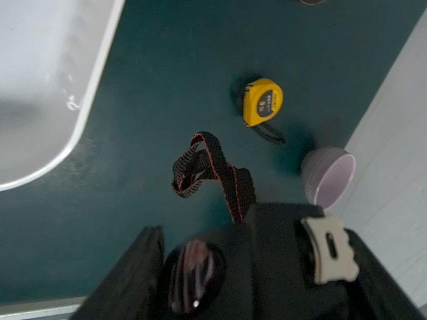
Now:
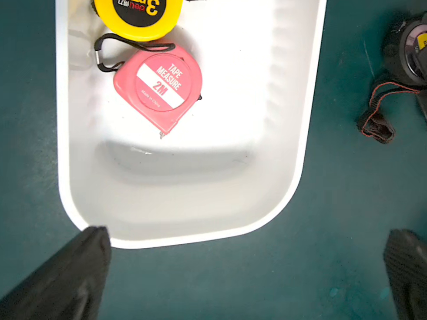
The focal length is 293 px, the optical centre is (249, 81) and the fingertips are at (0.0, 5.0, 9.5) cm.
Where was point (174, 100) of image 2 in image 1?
out of view
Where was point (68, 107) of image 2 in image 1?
out of view
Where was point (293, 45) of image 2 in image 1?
[99, 0]
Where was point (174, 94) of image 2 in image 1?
out of view
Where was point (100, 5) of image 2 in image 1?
out of view
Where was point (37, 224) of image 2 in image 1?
out of view
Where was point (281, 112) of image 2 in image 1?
[76, 68]
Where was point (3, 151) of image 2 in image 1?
out of view
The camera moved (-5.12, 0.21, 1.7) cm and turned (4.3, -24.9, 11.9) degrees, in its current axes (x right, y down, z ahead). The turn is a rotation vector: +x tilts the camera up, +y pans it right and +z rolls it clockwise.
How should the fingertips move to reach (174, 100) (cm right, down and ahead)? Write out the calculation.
Match in image 1: out of view, so can't triangulate
Estimated depth ≈ 22.6 cm
Right of the camera ≈ -5.8 cm
Down from the camera ≈ 1.3 cm
Offset = (right, down, depth) - fingertips = (-5.8, 1.3, 22.6) - (0.0, 5.0, 9.5) = (-5.8, -3.7, 13.1) cm
Would closing now pinch that exact spot? no
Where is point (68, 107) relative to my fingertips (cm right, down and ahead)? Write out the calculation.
Match in image 1: out of view, so can't triangulate
Estimated depth ≈ 16.9 cm
Right of the camera = (x - centre x) · depth / focal length = (68 - 249) · 16.9 / 293 = -10.4 cm
Down from the camera = (y - centre y) · depth / focal length = (107 - 81) · 16.9 / 293 = 1.5 cm
Offset = (right, down, depth) - fingertips = (-10.4, 1.5, 16.9) - (0.0, 5.0, 9.5) = (-10.4, -3.5, 7.4) cm
Would closing now pinch that exact spot? no
